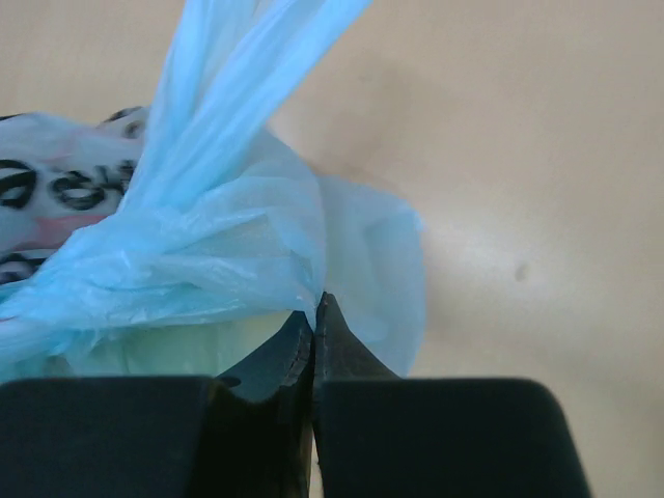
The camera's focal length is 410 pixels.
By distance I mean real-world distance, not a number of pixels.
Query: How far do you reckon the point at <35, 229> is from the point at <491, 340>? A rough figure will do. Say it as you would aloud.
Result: Twenty-three centimetres
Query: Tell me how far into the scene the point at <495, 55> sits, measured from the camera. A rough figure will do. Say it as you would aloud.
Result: Twenty-four centimetres
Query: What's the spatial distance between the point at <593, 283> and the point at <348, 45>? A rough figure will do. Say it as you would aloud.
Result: Twenty centimetres
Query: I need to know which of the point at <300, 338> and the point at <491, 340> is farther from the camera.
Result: The point at <491, 340>
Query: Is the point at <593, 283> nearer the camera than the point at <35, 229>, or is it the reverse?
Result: The point at <35, 229>
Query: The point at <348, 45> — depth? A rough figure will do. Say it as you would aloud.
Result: Twenty-four centimetres
